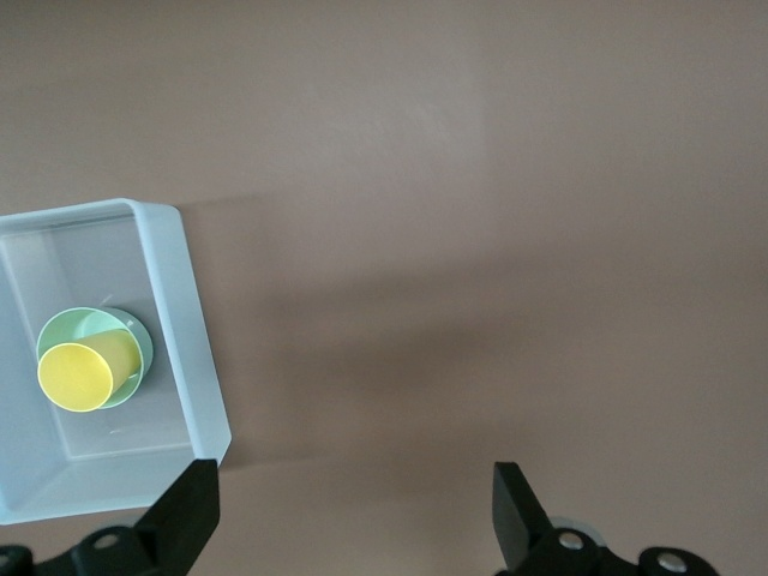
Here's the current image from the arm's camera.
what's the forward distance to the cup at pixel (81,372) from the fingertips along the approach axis 299 millimetres
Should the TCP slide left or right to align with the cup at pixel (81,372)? left
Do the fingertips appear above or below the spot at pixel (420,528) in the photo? above
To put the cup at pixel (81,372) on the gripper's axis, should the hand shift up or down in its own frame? down
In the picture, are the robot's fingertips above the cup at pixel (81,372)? no
